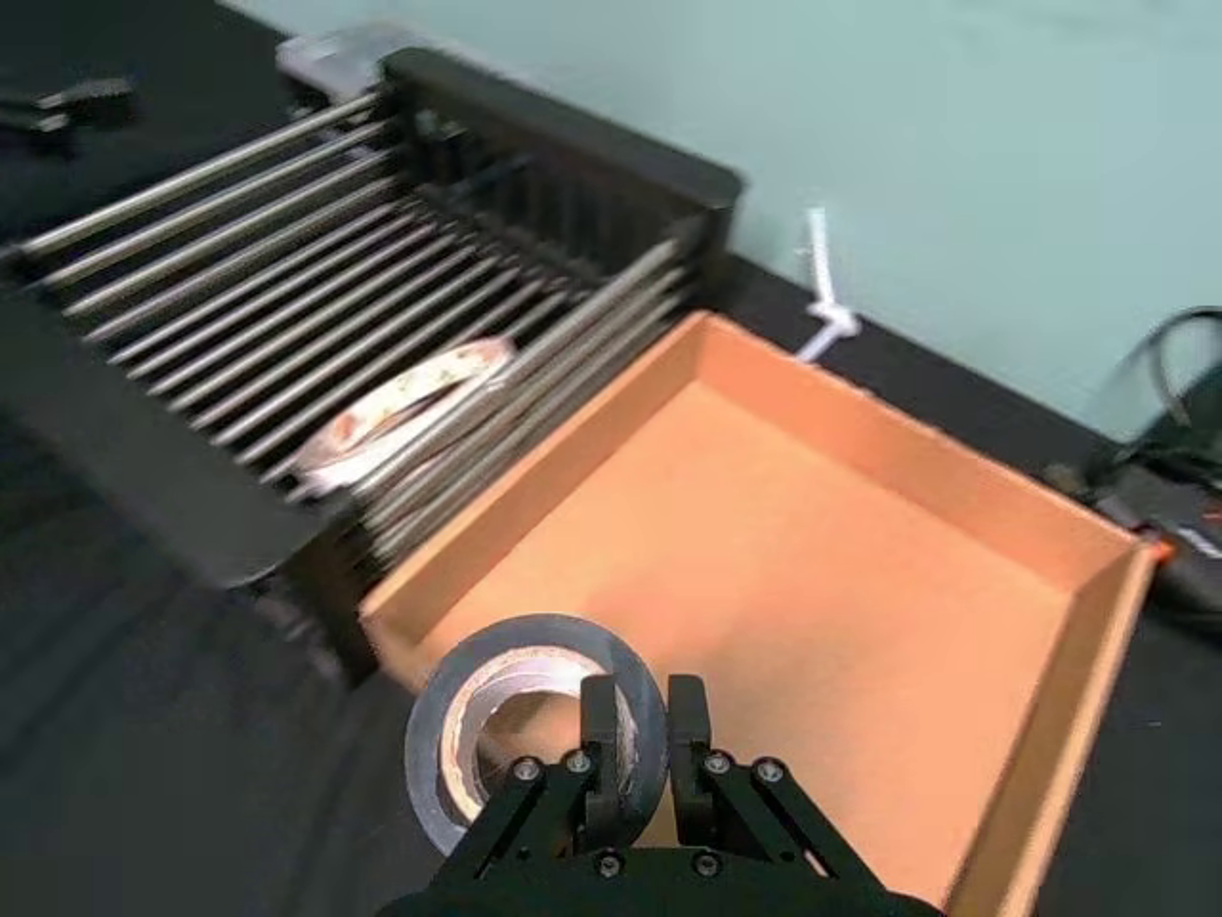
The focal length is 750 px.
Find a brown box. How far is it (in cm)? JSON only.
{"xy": [902, 619], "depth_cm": 28.9}
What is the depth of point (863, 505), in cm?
32.4
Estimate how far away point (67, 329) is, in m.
0.249
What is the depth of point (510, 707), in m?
0.259
